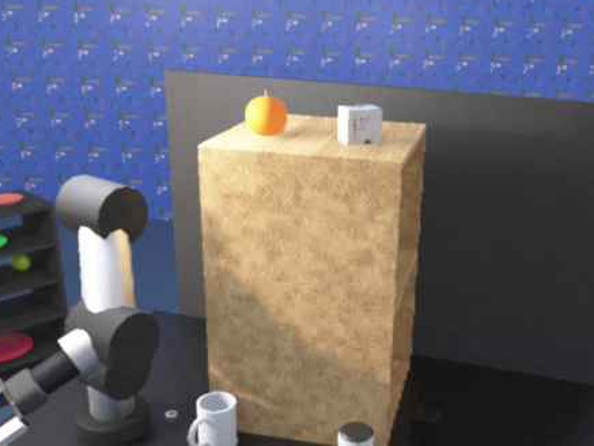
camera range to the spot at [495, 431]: 131 cm
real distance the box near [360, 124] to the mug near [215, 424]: 56 cm
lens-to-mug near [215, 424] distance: 124 cm
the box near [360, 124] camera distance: 120 cm
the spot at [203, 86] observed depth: 174 cm
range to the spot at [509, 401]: 140 cm
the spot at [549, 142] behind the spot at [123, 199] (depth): 29 cm
